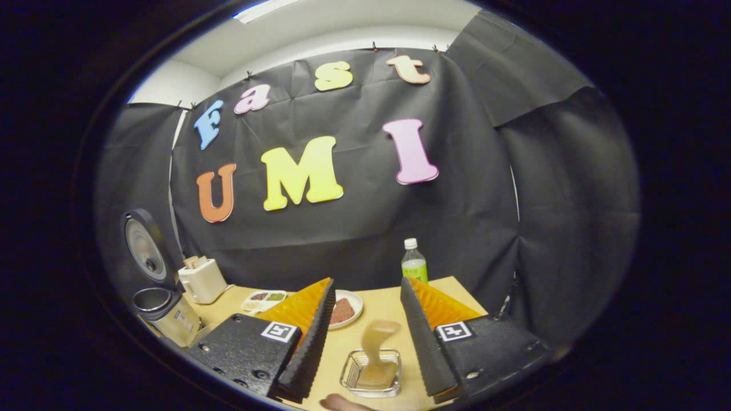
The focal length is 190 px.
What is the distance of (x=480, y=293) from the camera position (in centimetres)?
65.0

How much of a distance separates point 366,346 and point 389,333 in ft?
0.22

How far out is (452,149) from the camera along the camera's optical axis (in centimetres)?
64.7

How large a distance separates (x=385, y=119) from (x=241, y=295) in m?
1.02

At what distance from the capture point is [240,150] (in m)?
0.70

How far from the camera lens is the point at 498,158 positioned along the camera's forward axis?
2.011 ft

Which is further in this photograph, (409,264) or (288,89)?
(288,89)

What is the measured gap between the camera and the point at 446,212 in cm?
65.4

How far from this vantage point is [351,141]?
0.68 metres

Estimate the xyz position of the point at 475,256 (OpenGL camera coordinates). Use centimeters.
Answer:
(45.8, -22.0, -64.6)

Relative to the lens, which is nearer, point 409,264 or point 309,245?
point 409,264

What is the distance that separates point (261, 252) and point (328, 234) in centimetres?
32.8

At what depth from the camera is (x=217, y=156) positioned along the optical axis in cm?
68.8

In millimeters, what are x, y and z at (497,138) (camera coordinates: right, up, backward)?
(590, 361, -609)

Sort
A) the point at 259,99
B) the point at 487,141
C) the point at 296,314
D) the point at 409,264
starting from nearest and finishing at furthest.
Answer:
1. the point at 296,314
2. the point at 409,264
3. the point at 487,141
4. the point at 259,99

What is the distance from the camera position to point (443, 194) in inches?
25.69

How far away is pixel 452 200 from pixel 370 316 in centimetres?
54.2

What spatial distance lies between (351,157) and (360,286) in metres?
0.58

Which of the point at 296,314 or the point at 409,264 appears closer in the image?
the point at 296,314

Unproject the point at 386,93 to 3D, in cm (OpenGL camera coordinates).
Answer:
(9.4, 59.1, -66.3)

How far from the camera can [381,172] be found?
66.0cm

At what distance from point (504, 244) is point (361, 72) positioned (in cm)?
115.0

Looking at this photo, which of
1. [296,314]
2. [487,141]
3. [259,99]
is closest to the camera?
[296,314]
